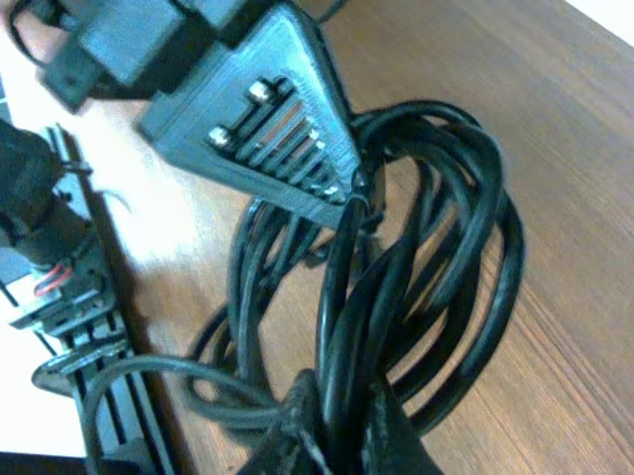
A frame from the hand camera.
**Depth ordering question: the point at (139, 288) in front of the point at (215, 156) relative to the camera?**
No

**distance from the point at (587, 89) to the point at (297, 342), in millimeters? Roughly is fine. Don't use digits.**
Five hundred one millimetres

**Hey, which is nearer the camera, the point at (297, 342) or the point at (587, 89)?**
The point at (297, 342)

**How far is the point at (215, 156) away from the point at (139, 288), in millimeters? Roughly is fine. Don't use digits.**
Three hundred sixty-one millimetres

